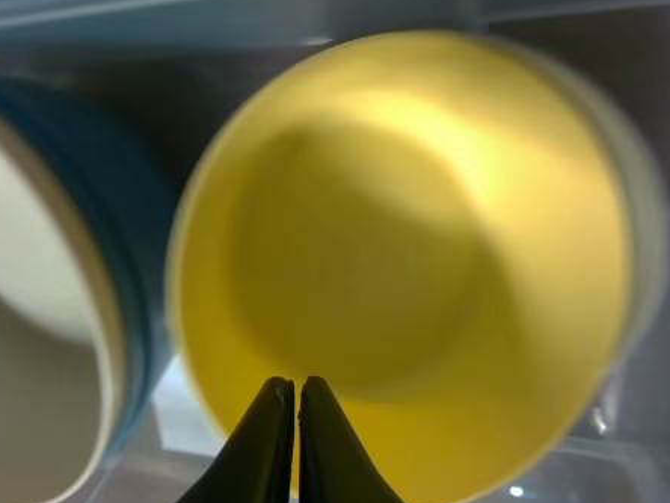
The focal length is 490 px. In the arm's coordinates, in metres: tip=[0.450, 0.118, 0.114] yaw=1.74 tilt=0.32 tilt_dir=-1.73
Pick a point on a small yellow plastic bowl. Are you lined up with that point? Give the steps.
Small yellow plastic bowl: pixel (418, 236)
Spot straight below the gripper: (364, 265)
Offset right in the picture ≈ 0.017 m
Offset up in the picture ≈ 0.010 m
Picture right, in the arm's axes = (cos(yaw), sin(yaw)) = (cos(1.74), sin(1.74)) = (-0.168, 0.986)
Picture up, in the arm's axes = (-sin(yaw), cos(yaw)) = (-0.986, -0.168)
Move = offset right × picture right + offset up × picture up = 0.017 × (-0.168, 0.986) + 0.010 × (-0.986, -0.168) = (-0.013, 0.015) m
Target = tip + move = (0.450, 0.118) + (-0.013, 0.015) = (0.437, 0.133) m
Length of the move = √((-0.013)² + 0.015²) = 0.01985 m
Lined up (within 0.02 m)? 0.01985 < 0.02, so yes
